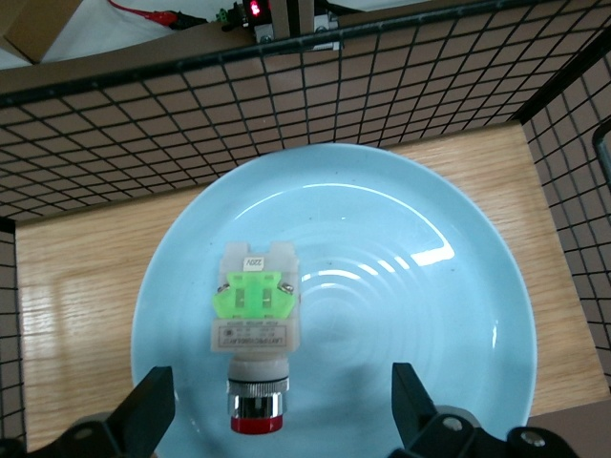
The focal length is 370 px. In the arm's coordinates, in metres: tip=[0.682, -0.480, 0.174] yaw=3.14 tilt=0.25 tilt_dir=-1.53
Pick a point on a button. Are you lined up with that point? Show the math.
Button: pixel (257, 325)
Where the gripper would land: (285, 372)
Error right in the image ~ -0.011 m
Error up in the image ~ 0.022 m
Image right, in the arm's axes = (cos(yaw), sin(yaw)) = (cos(3.14), sin(3.14)) = (-1.000, 0.002)
Image up, in the arm's axes = (-sin(yaw), cos(yaw)) = (-0.002, -1.000)
Move = error right * image right + error up * image up = -0.011 * (-1.000, 0.002) + 0.022 * (-0.002, -1.000) = (0.011, -0.022) m
Goal = tip + move = (0.682, -0.480) + (0.011, -0.022) = (0.693, -0.502) m
Length of the move = sqrt(0.011**2 + (-0.022)**2) = 0.025 m
Lined up (within 0.02 m)? 0.025 >= 0.02, so no
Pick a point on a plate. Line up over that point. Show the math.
Plate: pixel (410, 315)
Where the gripper would land: (285, 372)
Error right in the image ~ 0.062 m
Error up in the image ~ 0.023 m
Image right, in the arm's axes = (cos(yaw), sin(yaw)) = (cos(3.14), sin(3.14)) = (-1.000, 0.002)
Image up, in the arm's axes = (-sin(yaw), cos(yaw)) = (-0.002, -1.000)
Move = error right * image right + error up * image up = 0.062 * (-1.000, 0.002) + 0.023 * (-0.002, -1.000) = (-0.062, -0.023) m
Goal = tip + move = (0.682, -0.480) + (-0.062, -0.023) = (0.620, -0.503) m
Length of the move = sqrt((-0.062)**2 + (-0.023)**2) = 0.066 m
Lined up before moving (within 0.02 m)? 0.066 >= 0.02, so no
